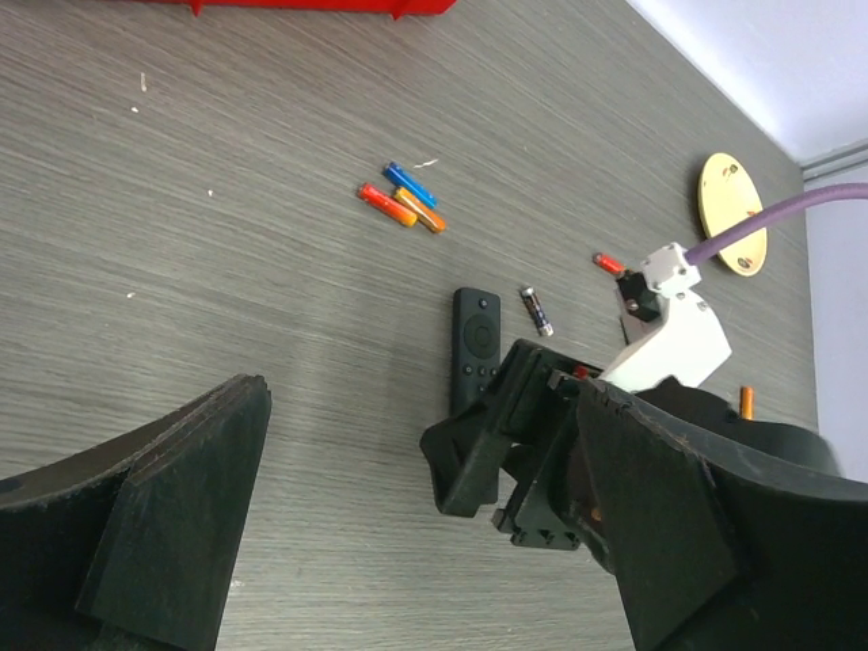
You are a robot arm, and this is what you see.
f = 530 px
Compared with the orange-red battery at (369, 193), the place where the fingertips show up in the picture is lower.
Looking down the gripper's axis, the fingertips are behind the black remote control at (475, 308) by 17.2 cm.
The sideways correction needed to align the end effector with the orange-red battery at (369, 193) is 3.8 cm left.
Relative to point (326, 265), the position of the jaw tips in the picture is lower.
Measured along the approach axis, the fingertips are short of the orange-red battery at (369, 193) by 21.0 cm.
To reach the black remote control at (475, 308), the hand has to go right.
